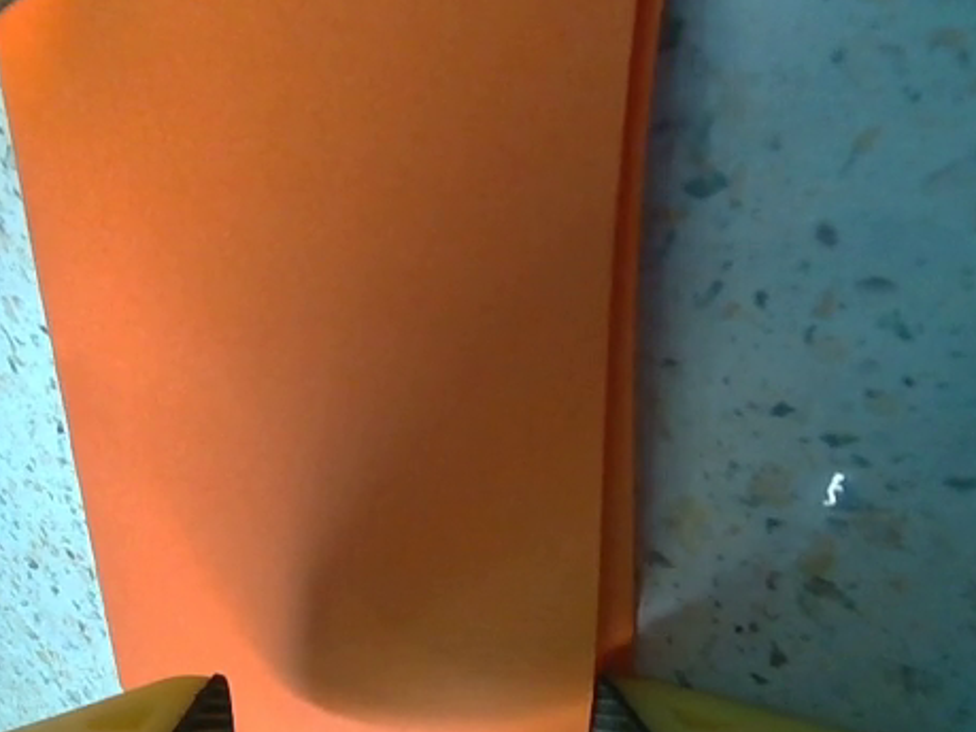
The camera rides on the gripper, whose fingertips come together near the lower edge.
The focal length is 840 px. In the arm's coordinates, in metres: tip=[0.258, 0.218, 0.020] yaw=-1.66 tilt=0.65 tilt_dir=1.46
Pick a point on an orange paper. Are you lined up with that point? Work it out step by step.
Orange paper: pixel (320, 130)
Going straight down, the gripper lands at: (461, 661)
Gap right in the image: about -0.017 m
Gap up in the image: about 0.061 m
Image right, in the arm's axes = (cos(yaw), sin(yaw)) = (cos(-1.66), sin(-1.66)) = (-0.089, -0.996)
Image up, in the arm's axes = (-sin(yaw), cos(yaw)) = (0.996, -0.089)
Move = gap right * image right + gap up * image up = -0.017 * (-0.089, -0.996) + 0.061 * (0.996, -0.089) = (0.062, 0.012) m
Target = tip + move = (0.258, 0.218) + (0.062, 0.012) = (0.320, 0.230) m
Length of the move = sqrt(0.062^2 + 0.012^2) = 0.063 m
Lined up (within 0.02 m)? 0.063 >= 0.02, so no
